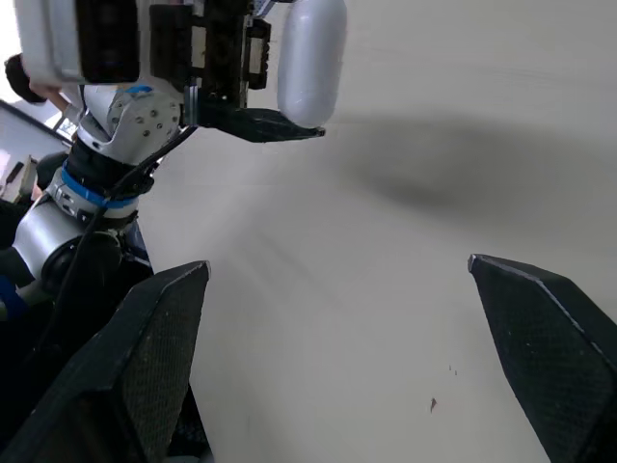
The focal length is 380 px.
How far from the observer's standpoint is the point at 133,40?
0.17 metres

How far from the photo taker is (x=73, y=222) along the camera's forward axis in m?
0.33

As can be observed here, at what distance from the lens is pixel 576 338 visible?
62mm

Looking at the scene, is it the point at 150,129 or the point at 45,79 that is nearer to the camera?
the point at 45,79

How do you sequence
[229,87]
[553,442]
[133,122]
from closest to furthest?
[553,442] → [229,87] → [133,122]

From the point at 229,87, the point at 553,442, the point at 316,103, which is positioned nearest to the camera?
the point at 553,442

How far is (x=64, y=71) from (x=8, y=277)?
0.807 feet

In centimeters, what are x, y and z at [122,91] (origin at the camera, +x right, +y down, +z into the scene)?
(-13.2, -9.9, 26.2)

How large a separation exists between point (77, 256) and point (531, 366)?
346mm

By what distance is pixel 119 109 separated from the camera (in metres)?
0.27

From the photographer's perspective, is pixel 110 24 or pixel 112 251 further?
pixel 112 251

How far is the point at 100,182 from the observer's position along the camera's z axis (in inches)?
12.10

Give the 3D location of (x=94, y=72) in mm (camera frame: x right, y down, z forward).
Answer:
(-94, -69, 162)

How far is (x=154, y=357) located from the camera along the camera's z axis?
0.07m

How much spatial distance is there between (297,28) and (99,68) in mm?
92

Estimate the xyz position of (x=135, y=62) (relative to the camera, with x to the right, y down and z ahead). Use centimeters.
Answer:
(-8.2, -7.9, 17.5)

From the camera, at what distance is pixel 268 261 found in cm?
33.8

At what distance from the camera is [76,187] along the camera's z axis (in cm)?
31.0

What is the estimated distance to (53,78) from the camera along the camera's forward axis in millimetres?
159

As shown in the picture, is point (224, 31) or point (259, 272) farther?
point (259, 272)

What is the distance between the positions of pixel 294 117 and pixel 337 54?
2.8 centimetres

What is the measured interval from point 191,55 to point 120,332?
158mm

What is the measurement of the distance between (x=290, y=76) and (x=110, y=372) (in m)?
0.12
